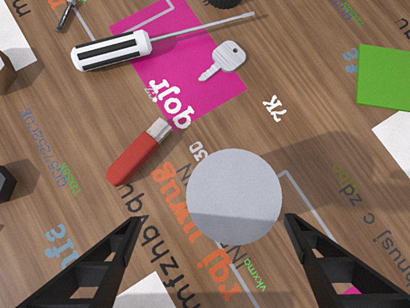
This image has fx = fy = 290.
distance from camera to the tile @ [383, 77] - 9.1 inches
foreground pick, the cylinder @ [233, 197] vs the plug @ [138, 154] - the cylinder
the screwdriver @ [126, 46] observed depth - 8.5 inches
the surface at [1, 36] distance to camera - 9.2 inches
viewer distance to the key @ [225, 59] - 9.1 inches
the bolt @ [65, 15] range from camera - 9.2 inches
the surface at [44, 184] camera range - 8.2 inches
